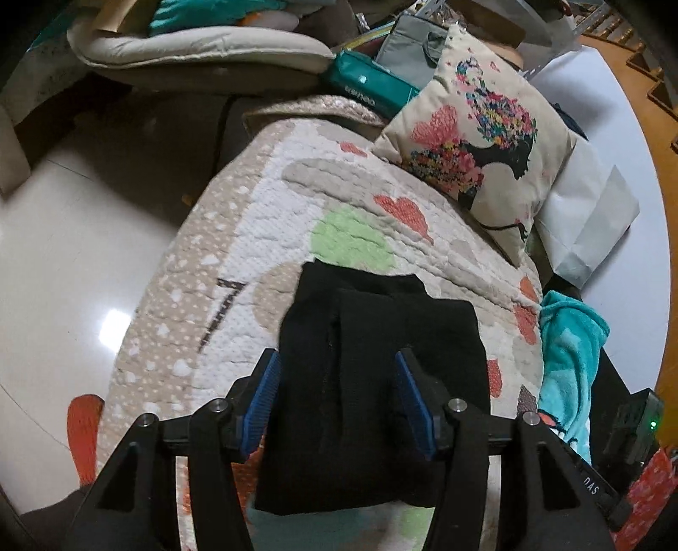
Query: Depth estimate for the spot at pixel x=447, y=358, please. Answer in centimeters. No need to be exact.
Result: about 18 centimeters
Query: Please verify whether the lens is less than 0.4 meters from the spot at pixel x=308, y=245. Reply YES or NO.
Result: YES
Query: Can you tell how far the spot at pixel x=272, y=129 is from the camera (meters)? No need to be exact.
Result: about 0.33 meters
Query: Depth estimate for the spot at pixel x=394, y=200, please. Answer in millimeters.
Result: about 341 millimeters
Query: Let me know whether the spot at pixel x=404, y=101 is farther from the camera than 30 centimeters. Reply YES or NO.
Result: YES
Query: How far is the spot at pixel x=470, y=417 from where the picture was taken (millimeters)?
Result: about 67 millimeters
